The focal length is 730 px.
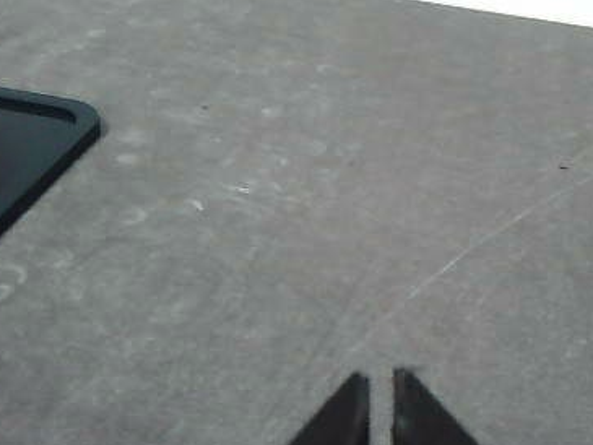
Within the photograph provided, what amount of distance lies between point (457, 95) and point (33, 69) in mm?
284

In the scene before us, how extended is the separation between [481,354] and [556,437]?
4.7cm

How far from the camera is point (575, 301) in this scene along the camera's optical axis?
0.33 metres

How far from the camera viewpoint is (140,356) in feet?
0.95

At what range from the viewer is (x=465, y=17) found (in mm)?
669

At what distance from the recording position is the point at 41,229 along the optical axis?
0.35 metres

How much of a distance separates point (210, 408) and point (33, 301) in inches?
3.67

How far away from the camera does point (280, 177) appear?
407 millimetres

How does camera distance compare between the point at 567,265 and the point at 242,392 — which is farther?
the point at 567,265

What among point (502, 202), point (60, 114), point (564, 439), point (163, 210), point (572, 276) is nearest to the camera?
point (564, 439)

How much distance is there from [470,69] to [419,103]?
0.284 feet

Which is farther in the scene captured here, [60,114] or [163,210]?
[60,114]

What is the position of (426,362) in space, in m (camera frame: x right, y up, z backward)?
(0.053, -0.057, -0.295)

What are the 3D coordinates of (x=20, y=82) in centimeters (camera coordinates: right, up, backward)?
(-17.0, 8.7, -48.1)

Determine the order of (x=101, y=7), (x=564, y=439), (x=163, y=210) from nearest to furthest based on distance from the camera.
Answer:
(x=564, y=439)
(x=163, y=210)
(x=101, y=7)

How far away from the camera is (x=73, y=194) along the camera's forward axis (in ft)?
1.25

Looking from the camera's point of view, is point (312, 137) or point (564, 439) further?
point (312, 137)

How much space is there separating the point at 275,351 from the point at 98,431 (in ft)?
0.23

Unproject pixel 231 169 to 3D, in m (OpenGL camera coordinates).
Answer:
(-0.035, 0.029, -0.412)

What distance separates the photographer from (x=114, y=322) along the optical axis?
1.004 ft

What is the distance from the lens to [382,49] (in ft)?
1.91

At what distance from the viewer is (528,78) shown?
0.55 m

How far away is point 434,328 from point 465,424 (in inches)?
2.04
